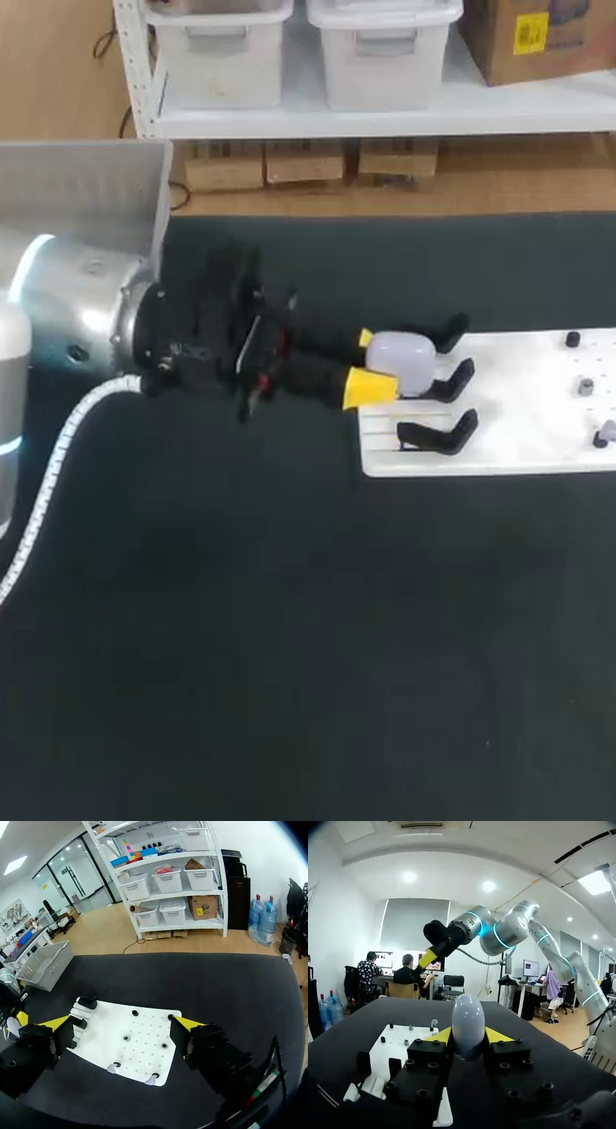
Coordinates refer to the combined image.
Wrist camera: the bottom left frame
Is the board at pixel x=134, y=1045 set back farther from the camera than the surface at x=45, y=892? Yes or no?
No
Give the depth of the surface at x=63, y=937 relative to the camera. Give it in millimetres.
Roughly 2768 mm
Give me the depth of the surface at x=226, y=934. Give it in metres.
Roughly 1.453 m
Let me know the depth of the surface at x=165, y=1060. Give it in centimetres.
Roughly 21.5 cm
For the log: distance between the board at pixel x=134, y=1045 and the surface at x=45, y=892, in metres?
Roughly 5.383 m
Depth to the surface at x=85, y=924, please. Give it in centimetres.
Roughly 285.4 cm
